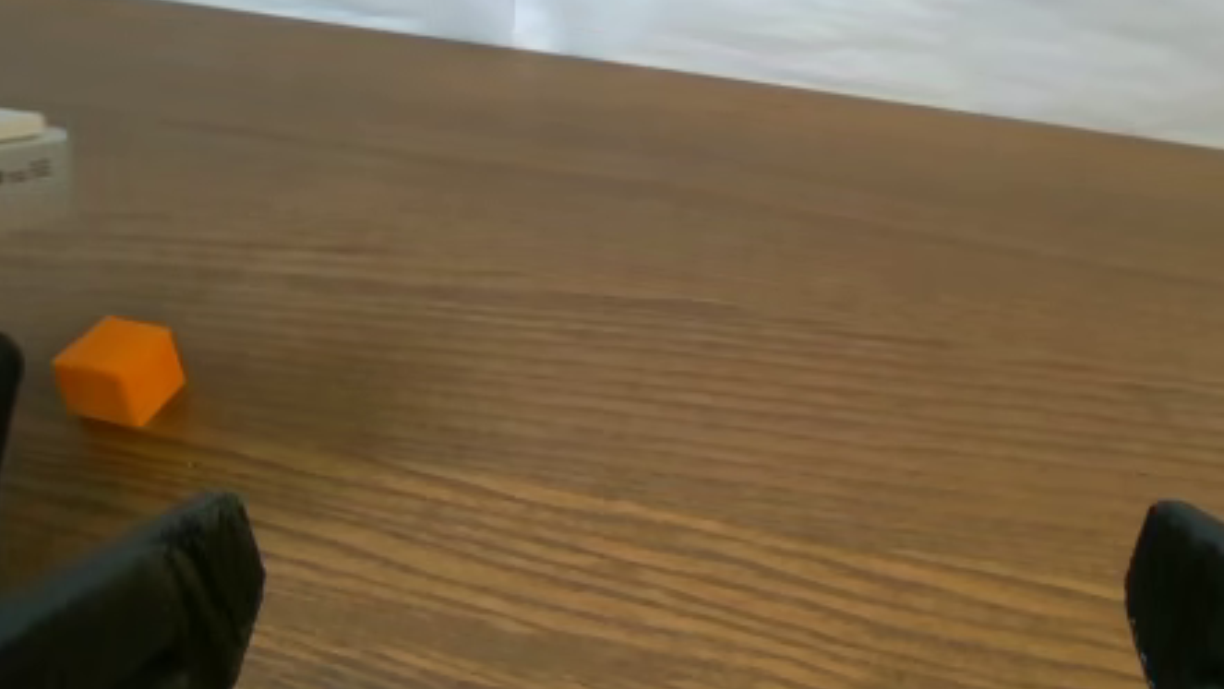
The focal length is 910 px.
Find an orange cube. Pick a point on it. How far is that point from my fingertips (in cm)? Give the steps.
Where the fingertips would meet: pixel (691, 548), depth ≈ 9.9 cm
Orange cube: pixel (117, 369), depth ≈ 31.6 cm
Forward = object depth - fingertip depth = 31.6 - 9.9 = 21.7 cm
Right of the fingertips ≈ -20.0 cm
Down from the fingertips ≈ 0.4 cm
Distance = √(forward² + right² + down²) = √(21.7² + (-20.0)² + 0.4²) = 29.5 cm
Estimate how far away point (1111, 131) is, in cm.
61.5
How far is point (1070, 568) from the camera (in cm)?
30.5
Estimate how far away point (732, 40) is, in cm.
62.4
